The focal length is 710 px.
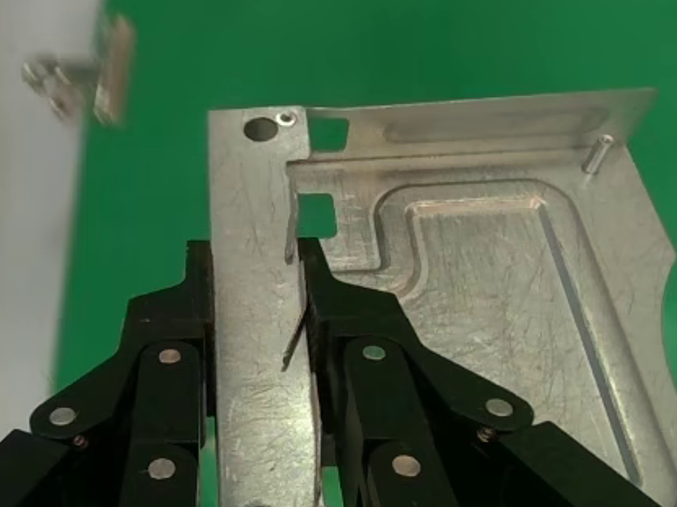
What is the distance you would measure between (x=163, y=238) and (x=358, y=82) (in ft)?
0.45

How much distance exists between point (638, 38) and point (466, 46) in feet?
0.27

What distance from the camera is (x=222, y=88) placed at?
0.40m

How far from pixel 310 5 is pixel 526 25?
0.390ft

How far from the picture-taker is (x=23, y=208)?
18.78 inches

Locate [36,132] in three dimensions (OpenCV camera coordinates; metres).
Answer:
(-0.227, -0.092, 0.504)

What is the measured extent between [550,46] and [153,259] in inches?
9.22

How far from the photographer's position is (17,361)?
1.387 ft

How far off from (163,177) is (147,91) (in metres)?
0.06

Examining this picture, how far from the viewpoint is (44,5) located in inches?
22.13

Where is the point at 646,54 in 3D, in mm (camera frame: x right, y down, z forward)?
(149, -99, 381)

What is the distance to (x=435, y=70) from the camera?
0.39 m

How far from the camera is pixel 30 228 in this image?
0.47 metres

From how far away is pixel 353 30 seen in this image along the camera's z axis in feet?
1.34

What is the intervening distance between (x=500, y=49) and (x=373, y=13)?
7.3 centimetres

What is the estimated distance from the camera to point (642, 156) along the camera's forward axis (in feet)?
1.18

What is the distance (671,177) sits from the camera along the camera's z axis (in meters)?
0.35

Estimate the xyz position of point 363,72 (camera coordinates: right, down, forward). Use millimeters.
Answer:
(12, -99, 396)
